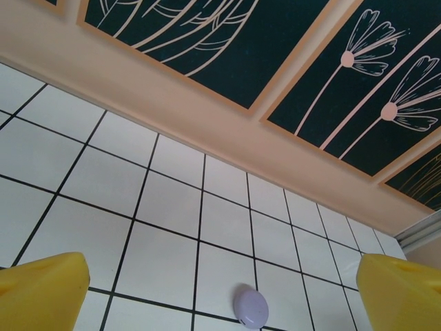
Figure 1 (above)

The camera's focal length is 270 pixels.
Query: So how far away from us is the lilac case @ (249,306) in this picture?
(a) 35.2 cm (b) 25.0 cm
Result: (a)
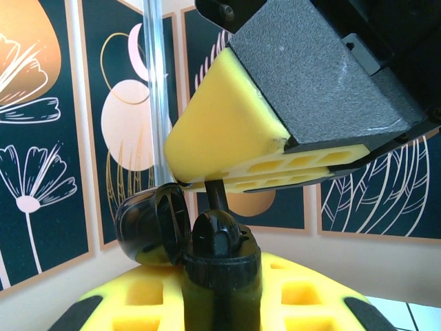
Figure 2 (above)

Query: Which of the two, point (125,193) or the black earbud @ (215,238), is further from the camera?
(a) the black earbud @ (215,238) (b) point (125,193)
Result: (b)
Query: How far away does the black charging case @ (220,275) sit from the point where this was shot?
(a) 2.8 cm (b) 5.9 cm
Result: (b)
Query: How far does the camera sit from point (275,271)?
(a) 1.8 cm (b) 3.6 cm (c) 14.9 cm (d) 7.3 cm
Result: (d)
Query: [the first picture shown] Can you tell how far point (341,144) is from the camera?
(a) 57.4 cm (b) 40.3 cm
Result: (a)
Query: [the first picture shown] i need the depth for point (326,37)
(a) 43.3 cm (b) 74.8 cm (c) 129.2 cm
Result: (a)
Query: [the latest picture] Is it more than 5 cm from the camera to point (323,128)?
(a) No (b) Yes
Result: (b)
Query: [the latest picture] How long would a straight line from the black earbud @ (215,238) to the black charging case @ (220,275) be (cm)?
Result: 0.9 cm
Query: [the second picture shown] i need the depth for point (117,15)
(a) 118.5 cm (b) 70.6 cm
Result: (b)
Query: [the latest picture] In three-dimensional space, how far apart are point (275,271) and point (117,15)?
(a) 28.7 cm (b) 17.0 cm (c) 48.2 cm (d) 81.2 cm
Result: (d)
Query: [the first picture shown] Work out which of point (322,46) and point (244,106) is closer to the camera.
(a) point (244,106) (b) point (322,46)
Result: (b)
